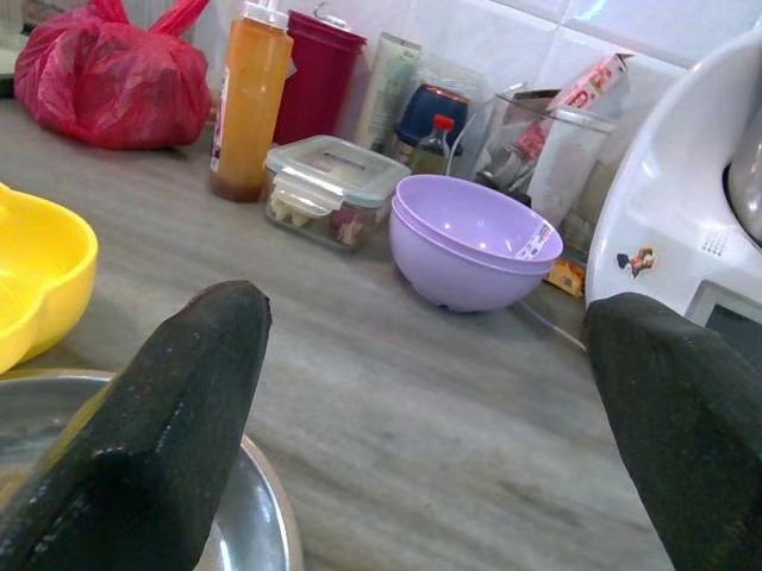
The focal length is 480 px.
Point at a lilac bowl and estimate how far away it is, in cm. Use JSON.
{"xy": [456, 282], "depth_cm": 34.8}
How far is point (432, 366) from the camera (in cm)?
31.6
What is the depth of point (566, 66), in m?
0.567
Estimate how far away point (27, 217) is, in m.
0.236
